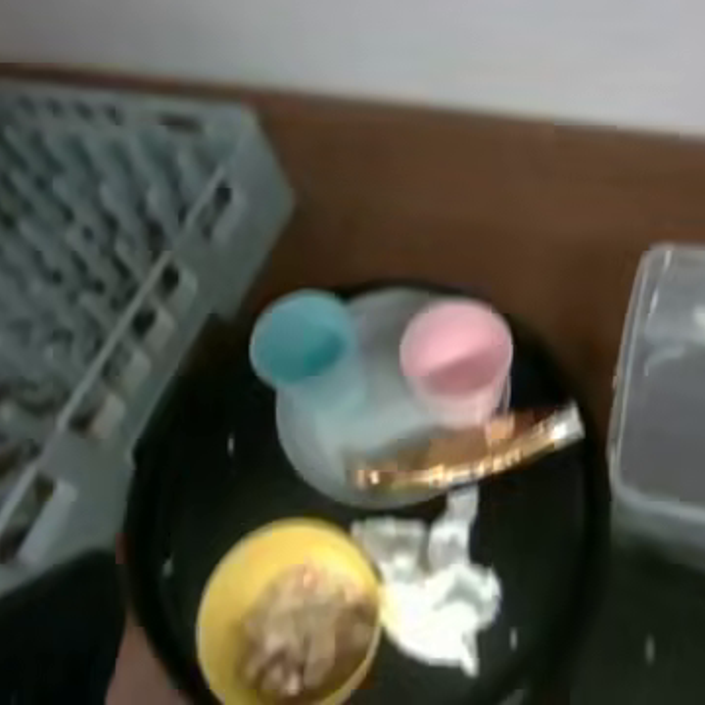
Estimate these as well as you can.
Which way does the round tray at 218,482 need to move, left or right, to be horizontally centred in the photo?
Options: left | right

right

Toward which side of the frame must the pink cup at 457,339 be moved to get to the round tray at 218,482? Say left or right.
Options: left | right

left

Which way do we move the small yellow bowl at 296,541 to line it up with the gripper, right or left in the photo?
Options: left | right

right

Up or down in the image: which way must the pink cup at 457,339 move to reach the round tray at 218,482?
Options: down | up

down

